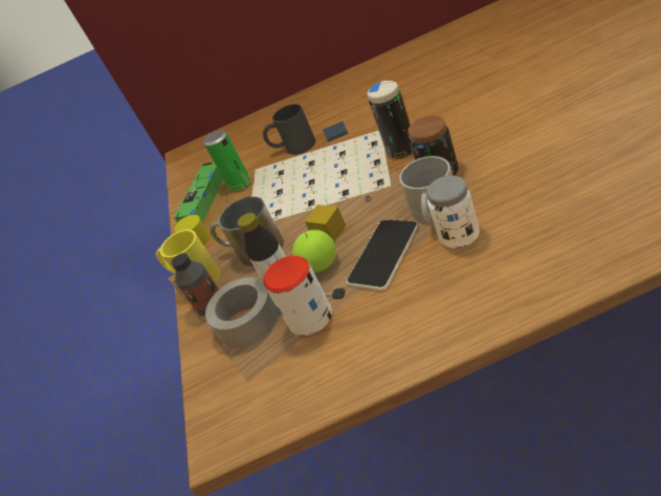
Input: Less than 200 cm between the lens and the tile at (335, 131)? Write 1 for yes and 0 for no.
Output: 1
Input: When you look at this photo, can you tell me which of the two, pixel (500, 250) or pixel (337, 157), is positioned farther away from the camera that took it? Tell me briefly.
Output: pixel (337, 157)
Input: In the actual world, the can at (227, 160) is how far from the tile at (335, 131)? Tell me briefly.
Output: It's about 25.5 cm.
